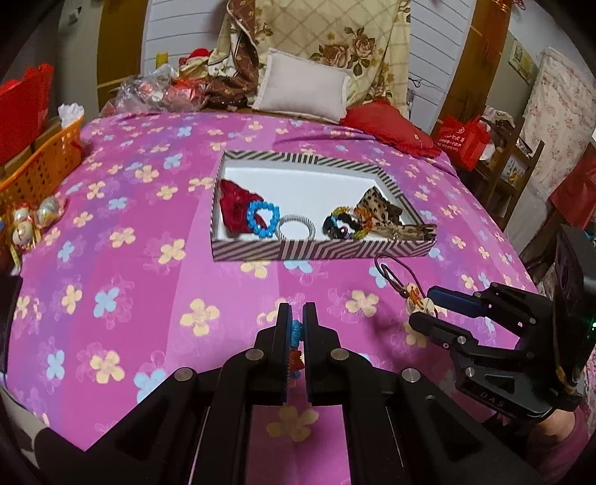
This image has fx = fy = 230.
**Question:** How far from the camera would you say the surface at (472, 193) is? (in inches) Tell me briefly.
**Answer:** Looking through the camera, the surface at (472, 193) is about 40.3in away.

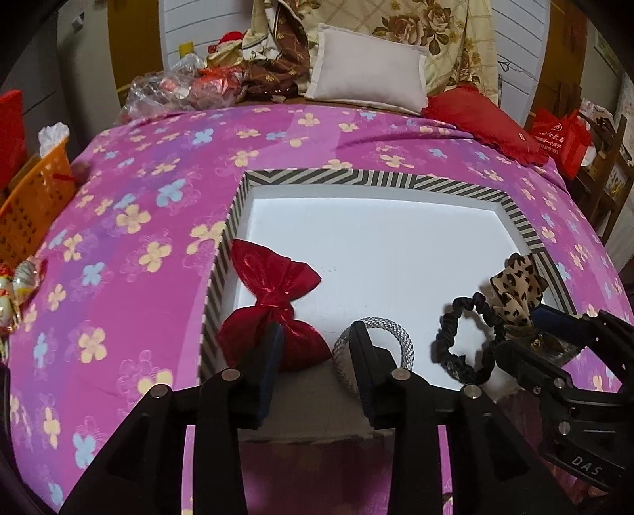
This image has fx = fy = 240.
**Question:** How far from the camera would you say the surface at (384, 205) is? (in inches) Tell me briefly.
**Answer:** Looking through the camera, the surface at (384, 205) is about 9.9in away.

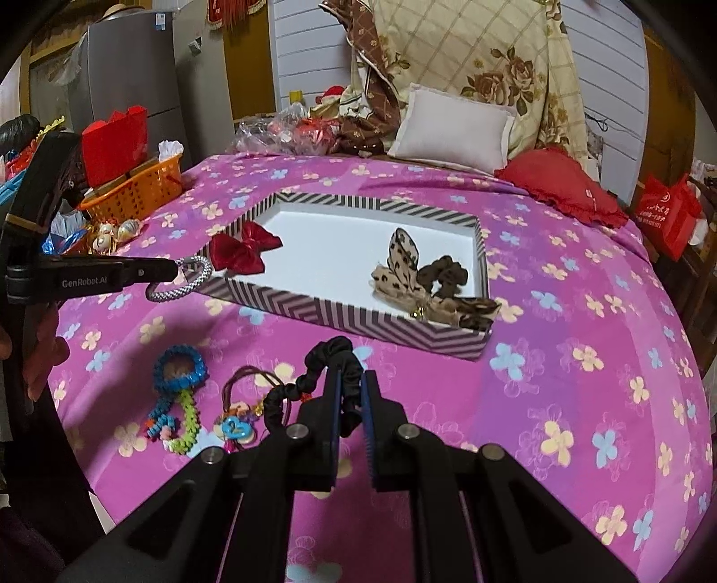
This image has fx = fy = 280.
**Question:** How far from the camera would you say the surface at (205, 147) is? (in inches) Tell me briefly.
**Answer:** Looking through the camera, the surface at (205, 147) is about 57.3in away.

